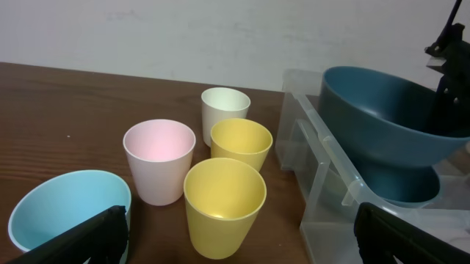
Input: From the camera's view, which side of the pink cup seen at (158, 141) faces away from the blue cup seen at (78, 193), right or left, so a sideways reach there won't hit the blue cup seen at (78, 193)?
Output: Right
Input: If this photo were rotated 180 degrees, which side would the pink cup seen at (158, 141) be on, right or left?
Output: Right
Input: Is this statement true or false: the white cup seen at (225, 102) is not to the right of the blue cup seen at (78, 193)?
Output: False
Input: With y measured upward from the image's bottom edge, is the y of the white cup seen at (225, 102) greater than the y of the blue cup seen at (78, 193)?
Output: Yes
